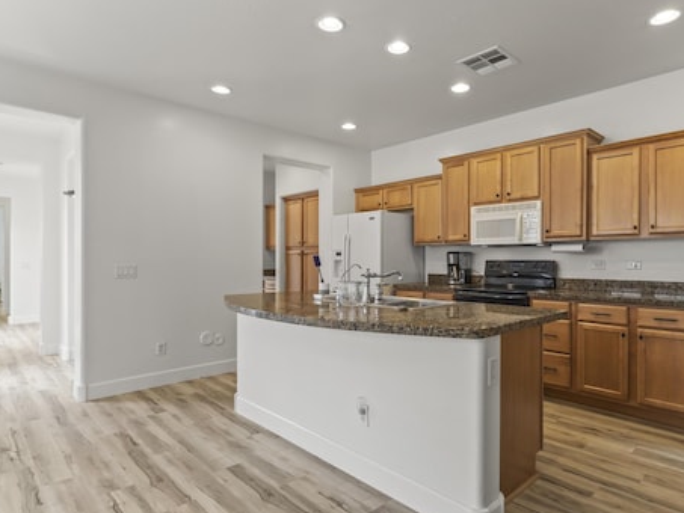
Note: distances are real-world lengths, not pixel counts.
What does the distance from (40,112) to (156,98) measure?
3.15 ft

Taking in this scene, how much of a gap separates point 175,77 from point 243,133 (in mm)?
1145

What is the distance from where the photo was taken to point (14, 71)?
3662mm

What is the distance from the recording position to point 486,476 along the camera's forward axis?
1860mm

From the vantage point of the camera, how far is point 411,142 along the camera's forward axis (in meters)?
5.70

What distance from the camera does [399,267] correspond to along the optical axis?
5.25 metres

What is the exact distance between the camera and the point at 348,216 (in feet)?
18.1

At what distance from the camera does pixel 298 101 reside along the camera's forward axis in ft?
14.2

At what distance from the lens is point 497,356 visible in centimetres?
190

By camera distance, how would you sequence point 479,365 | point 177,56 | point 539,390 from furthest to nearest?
point 177,56 > point 539,390 > point 479,365

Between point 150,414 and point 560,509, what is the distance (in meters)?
3.02

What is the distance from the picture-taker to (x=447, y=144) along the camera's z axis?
206 inches

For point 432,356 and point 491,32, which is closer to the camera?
point 432,356

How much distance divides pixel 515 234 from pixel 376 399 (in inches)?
99.3

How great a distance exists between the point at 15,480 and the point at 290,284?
4.55 meters

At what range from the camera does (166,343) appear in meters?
4.42

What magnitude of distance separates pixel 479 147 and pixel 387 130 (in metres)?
1.11

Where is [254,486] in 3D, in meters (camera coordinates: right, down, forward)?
(-0.47, 1.25, 2.39)

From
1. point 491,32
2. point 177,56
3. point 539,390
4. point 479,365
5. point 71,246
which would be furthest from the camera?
point 71,246

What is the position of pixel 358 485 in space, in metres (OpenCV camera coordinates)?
(0.10, 1.25, 2.34)

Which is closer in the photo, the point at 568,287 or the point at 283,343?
the point at 283,343

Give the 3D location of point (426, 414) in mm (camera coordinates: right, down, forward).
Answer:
(412, 761, 2050)

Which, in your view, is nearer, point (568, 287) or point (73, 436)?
point (73, 436)
